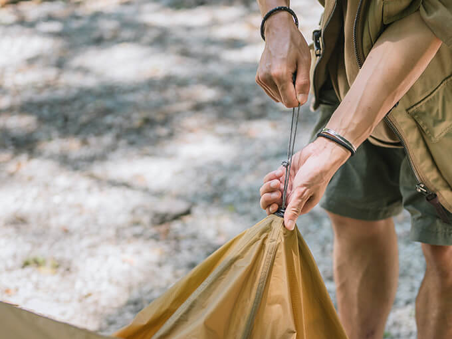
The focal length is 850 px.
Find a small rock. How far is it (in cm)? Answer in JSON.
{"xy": [169, 211], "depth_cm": 283.2}
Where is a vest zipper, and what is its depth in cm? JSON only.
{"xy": [393, 127], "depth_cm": 160.5}
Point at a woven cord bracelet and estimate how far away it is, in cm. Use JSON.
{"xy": [274, 11], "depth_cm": 165.0}
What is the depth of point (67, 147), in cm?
315.3
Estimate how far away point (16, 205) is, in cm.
281.1
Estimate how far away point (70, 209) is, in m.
2.804
